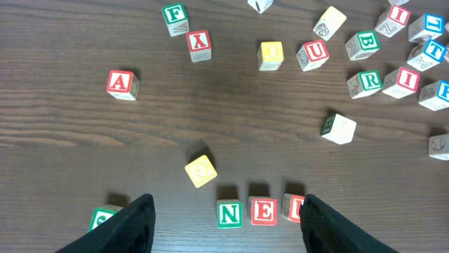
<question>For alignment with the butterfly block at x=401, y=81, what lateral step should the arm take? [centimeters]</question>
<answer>Right by 25.0 cm</answer>
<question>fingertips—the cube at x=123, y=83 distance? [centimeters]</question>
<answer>25.4 cm</answer>
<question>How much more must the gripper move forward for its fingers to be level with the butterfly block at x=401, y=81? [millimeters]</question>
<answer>247 mm</answer>
